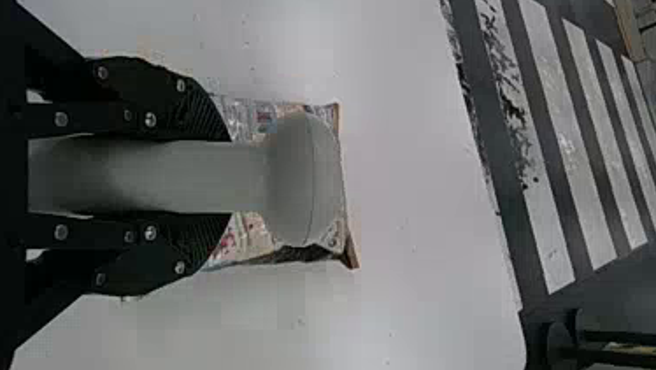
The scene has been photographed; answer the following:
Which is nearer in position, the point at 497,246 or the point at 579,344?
the point at 497,246

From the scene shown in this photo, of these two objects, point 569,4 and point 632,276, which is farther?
point 569,4

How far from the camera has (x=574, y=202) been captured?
8.733ft

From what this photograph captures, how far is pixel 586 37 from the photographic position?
12.594ft

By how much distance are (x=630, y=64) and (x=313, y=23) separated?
6.104 metres

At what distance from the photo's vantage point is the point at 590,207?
9.253ft

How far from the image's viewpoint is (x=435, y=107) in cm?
57.0

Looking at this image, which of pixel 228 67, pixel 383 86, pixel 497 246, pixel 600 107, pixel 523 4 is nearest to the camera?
pixel 228 67

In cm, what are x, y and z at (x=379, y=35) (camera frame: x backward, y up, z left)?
(-53.0, 21.1, -7.3)

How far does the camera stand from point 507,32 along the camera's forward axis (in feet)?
8.646

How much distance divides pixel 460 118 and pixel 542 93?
8.670ft

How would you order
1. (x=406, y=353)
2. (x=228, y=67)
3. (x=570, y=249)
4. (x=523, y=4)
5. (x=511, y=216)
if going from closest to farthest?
(x=228, y=67) → (x=406, y=353) → (x=511, y=216) → (x=570, y=249) → (x=523, y=4)

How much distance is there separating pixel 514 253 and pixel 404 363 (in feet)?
6.102

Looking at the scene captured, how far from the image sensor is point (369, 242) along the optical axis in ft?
1.419

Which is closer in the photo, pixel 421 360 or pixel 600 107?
pixel 421 360

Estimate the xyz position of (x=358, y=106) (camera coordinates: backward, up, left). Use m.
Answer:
(-0.474, 0.099, -0.039)

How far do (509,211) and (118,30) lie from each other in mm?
2153

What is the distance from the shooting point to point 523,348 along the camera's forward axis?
56.4 centimetres

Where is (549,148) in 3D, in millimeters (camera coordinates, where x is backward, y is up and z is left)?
(-2609, 261, -1572)

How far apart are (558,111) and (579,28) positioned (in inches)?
62.23

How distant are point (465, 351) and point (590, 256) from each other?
107.29 inches

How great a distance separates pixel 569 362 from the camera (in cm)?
201.8

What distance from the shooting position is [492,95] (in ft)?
7.465
